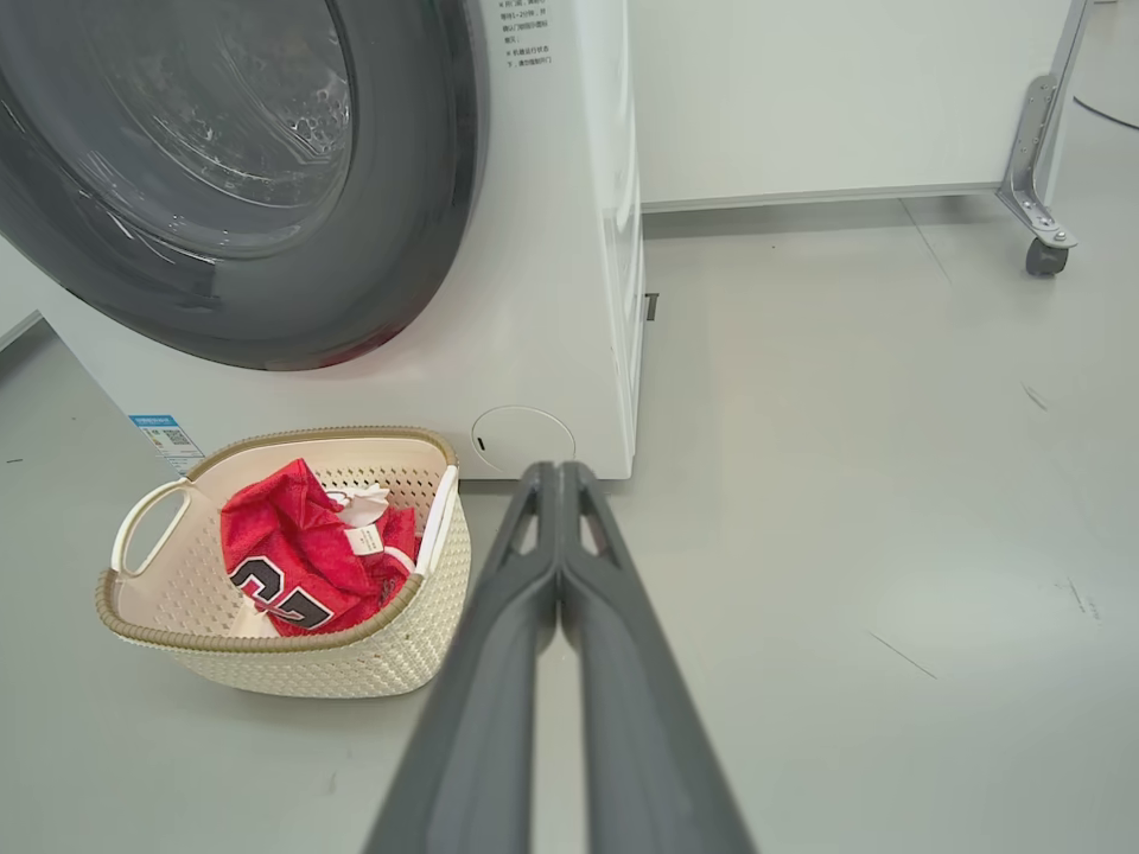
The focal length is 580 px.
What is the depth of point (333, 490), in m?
0.605
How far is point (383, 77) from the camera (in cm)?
34.5
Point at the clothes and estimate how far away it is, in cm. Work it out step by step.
Pixel: (298, 563)
Edges: (253, 601), (370, 497)
Apparent size = sqrt((370 - 253)**2 + (601 - 497)**2) = 157 px
Real size ~ 13.6 cm
Depth = focal length * real size / apparent size = 580 * 13.6 / 157 = 50.2 cm
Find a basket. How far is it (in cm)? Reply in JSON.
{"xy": [311, 663], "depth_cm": 45.2}
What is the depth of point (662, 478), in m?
0.655
